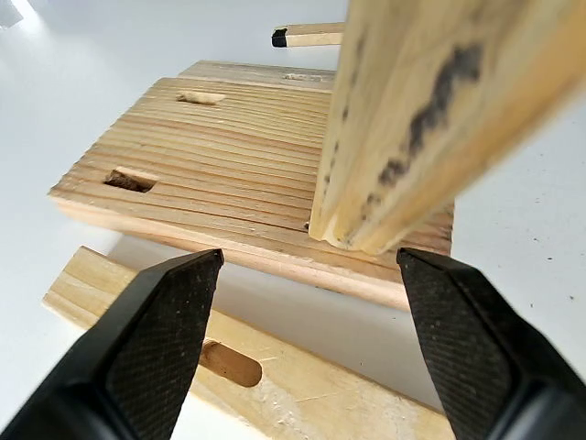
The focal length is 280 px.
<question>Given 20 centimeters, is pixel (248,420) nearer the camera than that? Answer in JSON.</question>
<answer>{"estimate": true}</answer>
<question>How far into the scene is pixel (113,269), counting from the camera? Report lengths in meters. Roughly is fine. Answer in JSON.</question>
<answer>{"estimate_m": 0.15}</answer>
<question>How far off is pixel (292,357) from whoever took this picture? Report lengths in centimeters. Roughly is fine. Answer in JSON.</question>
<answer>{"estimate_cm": 12}</answer>
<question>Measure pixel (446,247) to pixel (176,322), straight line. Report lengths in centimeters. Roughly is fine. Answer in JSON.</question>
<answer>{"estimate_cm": 12}</answer>
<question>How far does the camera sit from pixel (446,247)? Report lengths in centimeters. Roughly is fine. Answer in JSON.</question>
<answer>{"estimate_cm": 13}</answer>
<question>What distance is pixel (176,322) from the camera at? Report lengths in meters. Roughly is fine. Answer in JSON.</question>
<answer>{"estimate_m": 0.07}</answer>
